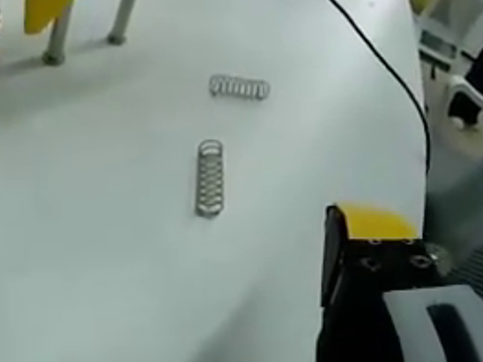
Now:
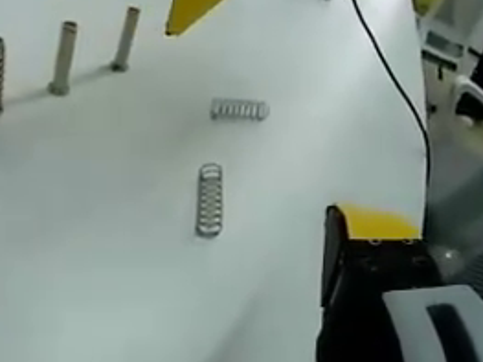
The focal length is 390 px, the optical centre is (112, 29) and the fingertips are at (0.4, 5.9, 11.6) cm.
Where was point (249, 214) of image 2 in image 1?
[250, 195]
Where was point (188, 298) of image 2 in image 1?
[187, 283]
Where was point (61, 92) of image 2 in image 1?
[56, 62]
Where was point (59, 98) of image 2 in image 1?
[54, 68]
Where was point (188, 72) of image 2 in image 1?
[187, 48]
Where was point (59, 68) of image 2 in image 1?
[54, 38]
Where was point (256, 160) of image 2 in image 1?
[256, 140]
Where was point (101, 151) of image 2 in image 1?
[98, 124]
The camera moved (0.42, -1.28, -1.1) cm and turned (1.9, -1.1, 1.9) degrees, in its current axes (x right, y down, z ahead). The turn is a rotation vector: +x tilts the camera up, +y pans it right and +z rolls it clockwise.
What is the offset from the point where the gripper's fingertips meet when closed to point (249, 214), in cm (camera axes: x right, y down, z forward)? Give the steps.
Match in image 1: (250, 195)
Lens distortion: too large to triangulate
Depth ≈ 22.1 cm
Right of the camera ≈ 8.9 cm
Down from the camera ≈ 12.0 cm
From the fingertips = (right, down, depth) - fingertips = (8.9, 12.0, 22.1) - (0.4, 5.9, 11.6) = (8.5, 6.1, 10.5) cm
Would the fingertips close on that exact spot? no
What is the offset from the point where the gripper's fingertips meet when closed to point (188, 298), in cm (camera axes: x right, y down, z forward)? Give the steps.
Match in image 1: (187, 283)
Lens distortion: significant, but it mostly cancels in the depth
With the camera's turn undone = (187, 283) rotated by (-1.9, 1.1, -1.9) degrees = (205, 300)
Parallax in x = 205 - 188 = 17 px
Pixels from centre = 205 - 112 = 93 px
Depth = (focal length × move right - pixels from centre × move ahead) / parallax = (390 × 0.42 - 93 × (-1.1)) / 17 = (163.8 - (-102.3)) / 17 = 266.1 / 17 = 15.7 cm
Right of the camera ≈ 3.7 cm
Down from the camera ≈ 13.3 cm
From the fingertips = (right, down, depth) - fingertips = (3.7, 13.3, 15.7) - (0.4, 5.9, 11.6) = (3.3, 7.4, 4.1) cm
Would the fingertips close on that exact spot? no
